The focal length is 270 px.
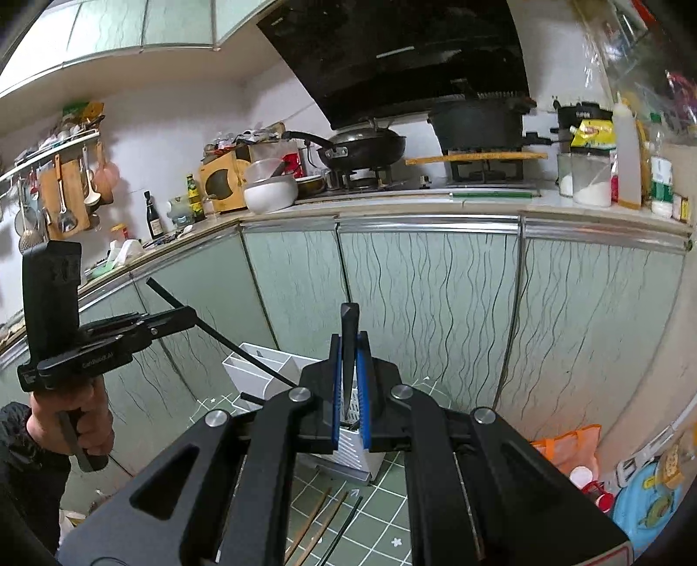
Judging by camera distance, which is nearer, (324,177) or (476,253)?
(476,253)

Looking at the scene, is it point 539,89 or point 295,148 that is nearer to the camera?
point 539,89

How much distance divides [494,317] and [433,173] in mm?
732

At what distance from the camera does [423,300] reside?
0.63m

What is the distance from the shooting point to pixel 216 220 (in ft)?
3.39

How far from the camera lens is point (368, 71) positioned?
80.4cm

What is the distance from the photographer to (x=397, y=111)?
950 millimetres

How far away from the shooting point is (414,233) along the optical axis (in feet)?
1.88

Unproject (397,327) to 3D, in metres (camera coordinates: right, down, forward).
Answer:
(0.140, 0.134, 0.713)

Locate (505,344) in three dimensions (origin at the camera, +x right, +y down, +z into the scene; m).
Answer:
(0.374, 0.154, 0.534)

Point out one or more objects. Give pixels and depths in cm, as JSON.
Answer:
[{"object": "green tiled bench", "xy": [384, 500], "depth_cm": 29.0}, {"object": "cabinets", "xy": [435, 304], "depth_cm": 61.4}]

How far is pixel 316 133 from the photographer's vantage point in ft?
4.10

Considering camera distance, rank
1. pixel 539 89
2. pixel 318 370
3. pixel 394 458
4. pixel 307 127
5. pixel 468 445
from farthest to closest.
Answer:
pixel 307 127, pixel 539 89, pixel 394 458, pixel 318 370, pixel 468 445

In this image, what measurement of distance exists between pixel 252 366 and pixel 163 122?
145.5 centimetres

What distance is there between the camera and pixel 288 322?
1014mm

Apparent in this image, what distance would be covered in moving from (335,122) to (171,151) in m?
0.89

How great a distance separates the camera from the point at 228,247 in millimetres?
916

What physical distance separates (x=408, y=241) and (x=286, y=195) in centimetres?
45.4
